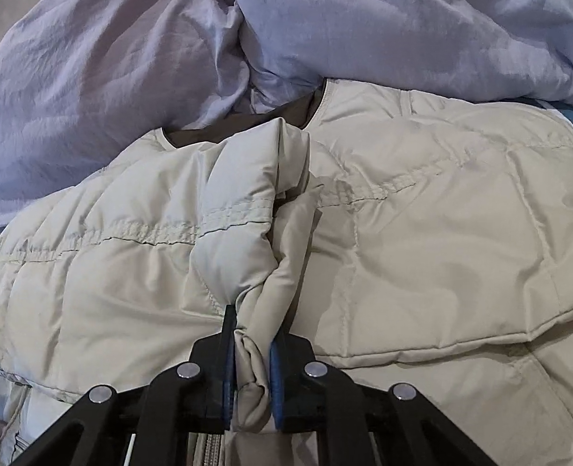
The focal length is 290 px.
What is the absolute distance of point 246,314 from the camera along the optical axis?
0.097 metres

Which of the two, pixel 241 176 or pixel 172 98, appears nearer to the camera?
pixel 241 176

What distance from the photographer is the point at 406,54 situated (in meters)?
0.229

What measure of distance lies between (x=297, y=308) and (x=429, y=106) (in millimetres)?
228

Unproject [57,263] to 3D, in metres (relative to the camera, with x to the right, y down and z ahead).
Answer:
(-0.143, 0.019, 0.139)

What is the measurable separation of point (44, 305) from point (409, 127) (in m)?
0.256

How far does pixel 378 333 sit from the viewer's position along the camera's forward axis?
0.105 meters

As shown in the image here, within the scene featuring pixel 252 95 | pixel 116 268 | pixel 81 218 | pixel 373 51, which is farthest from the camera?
pixel 252 95

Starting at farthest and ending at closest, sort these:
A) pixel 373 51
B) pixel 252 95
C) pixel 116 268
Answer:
pixel 252 95 > pixel 373 51 > pixel 116 268

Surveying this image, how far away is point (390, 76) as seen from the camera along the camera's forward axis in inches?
9.89

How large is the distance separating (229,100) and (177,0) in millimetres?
146

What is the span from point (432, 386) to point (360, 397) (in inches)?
1.70

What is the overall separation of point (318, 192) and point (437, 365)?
0.353 feet

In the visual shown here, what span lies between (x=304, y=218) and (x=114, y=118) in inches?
11.16

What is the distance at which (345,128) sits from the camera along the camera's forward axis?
22.8 centimetres

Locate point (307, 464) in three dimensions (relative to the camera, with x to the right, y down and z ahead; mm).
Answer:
(10, 83, 80)

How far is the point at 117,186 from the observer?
159mm

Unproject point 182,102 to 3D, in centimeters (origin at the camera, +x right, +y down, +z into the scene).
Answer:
(-11.6, -15.3, 29.4)

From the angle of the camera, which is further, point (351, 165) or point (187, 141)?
point (187, 141)

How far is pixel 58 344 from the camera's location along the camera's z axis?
0.106 metres

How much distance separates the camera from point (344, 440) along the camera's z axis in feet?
0.171

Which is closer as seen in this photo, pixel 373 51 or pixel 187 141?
pixel 373 51

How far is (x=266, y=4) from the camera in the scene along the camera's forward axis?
221 millimetres
